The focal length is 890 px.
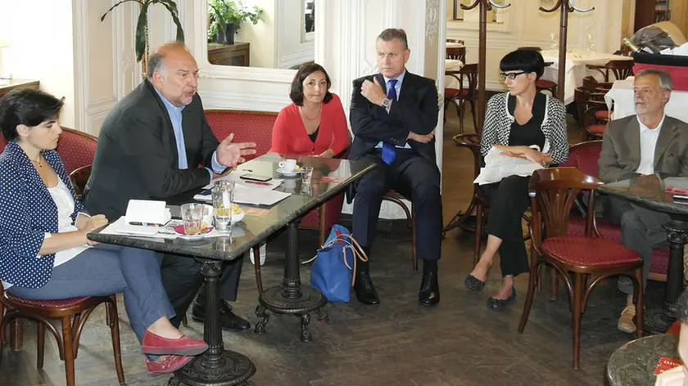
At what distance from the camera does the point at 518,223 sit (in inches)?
204

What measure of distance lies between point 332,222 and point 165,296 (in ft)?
6.70

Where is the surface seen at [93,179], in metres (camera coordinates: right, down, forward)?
(-1.15, -0.06, 4.11)

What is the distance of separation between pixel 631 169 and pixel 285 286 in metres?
2.11

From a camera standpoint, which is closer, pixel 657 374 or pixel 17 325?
pixel 657 374

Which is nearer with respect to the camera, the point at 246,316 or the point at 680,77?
the point at 246,316

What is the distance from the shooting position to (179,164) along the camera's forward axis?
170 inches

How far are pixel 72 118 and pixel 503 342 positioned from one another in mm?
3417

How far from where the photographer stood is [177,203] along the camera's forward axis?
12.8 feet

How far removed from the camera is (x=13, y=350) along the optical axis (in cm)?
442

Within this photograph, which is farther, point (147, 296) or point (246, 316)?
point (246, 316)

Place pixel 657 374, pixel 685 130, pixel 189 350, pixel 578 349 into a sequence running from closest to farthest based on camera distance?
pixel 657 374, pixel 189 350, pixel 578 349, pixel 685 130

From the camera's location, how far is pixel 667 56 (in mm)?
6004

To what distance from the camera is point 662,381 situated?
1941mm

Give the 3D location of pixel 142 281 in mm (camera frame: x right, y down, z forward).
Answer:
(-843, 371, 3727)

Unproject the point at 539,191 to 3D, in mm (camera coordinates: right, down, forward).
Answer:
(1035, -7, 4730)

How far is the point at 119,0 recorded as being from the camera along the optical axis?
260 inches

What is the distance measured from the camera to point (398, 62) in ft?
18.4

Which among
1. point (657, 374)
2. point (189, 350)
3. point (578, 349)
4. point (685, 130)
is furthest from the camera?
point (685, 130)

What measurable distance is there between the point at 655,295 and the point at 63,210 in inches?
136

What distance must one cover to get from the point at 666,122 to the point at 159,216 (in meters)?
3.13

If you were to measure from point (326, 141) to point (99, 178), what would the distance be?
196 centimetres

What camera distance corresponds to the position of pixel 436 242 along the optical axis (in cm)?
521
